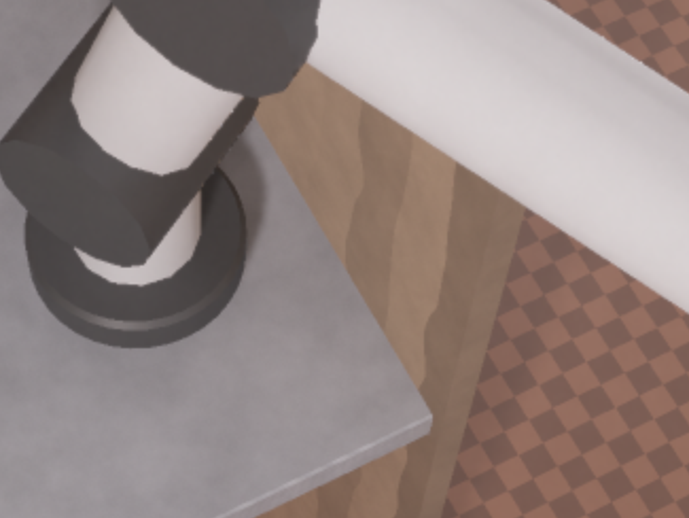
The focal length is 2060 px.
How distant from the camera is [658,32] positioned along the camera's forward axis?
2.362 m

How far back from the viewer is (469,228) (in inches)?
43.07

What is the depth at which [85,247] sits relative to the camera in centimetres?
122.5

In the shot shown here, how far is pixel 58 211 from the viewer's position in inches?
47.41

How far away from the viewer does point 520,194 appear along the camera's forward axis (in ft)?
3.097
